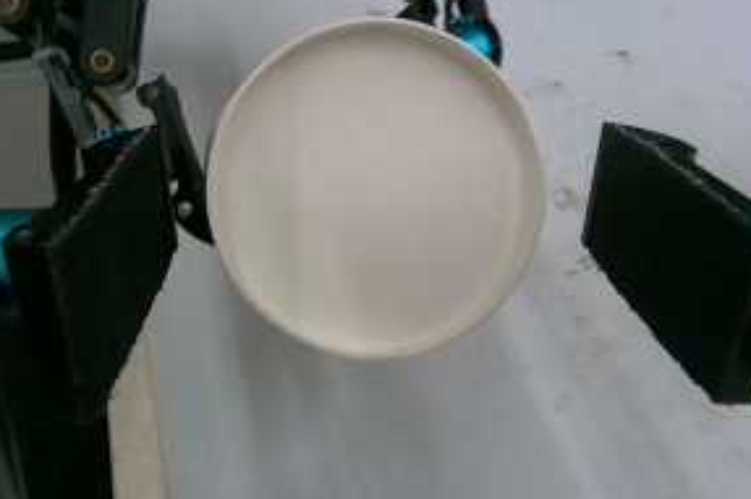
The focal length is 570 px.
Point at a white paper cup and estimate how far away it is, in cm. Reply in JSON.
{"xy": [375, 171], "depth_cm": 9.9}
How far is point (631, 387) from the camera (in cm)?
18.2
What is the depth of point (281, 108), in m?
0.098
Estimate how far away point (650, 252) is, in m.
0.081
